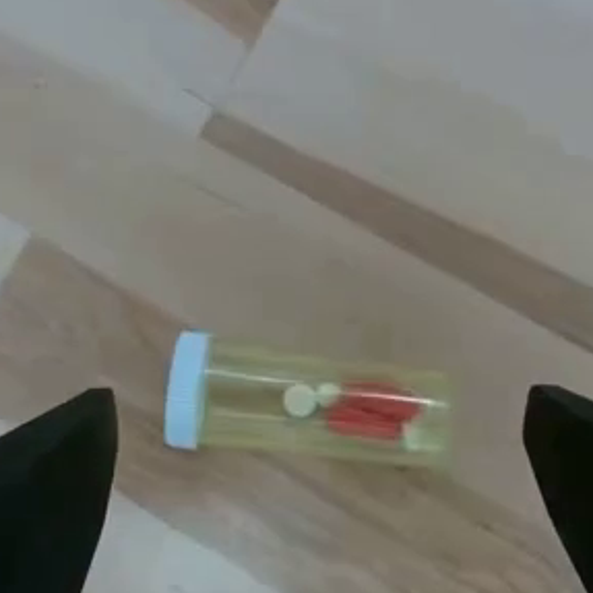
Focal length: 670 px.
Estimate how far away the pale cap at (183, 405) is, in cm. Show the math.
Real size ≈ 2.7 cm
Opposite edges: (180, 447), (191, 331)
Size in pixels = √((191 − 180)² + (447 − 331)²) = 117 px
Depth = focal length × real size ÷ size in pixels = 670 × 2.7 ÷ 117 = 15.5 cm
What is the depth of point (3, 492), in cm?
7.1
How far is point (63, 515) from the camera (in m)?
0.09
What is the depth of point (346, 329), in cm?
17.0
